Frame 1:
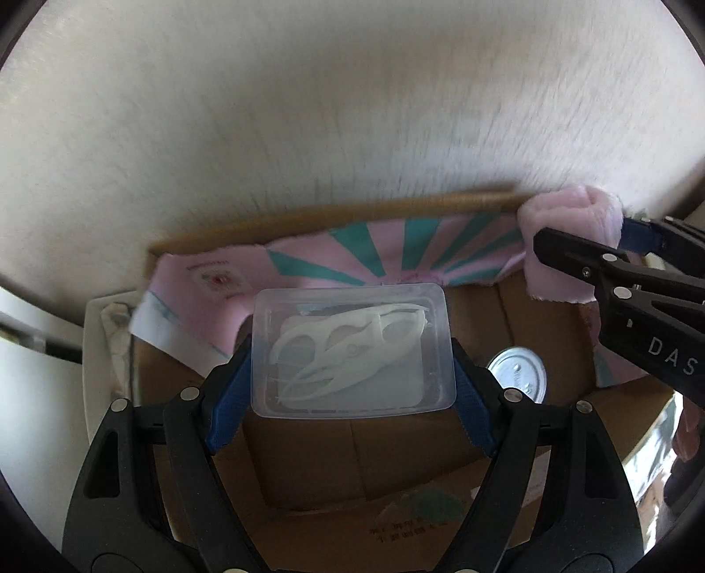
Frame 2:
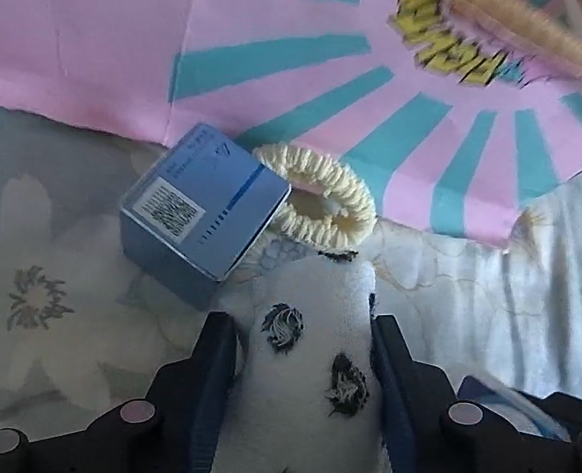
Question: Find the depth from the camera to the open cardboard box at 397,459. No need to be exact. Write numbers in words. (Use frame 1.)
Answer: six inches

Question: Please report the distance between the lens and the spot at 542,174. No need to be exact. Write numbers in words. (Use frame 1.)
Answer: five inches

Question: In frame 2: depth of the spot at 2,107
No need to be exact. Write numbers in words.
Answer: five inches

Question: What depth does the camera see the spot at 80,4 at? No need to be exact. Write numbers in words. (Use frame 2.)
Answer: four inches

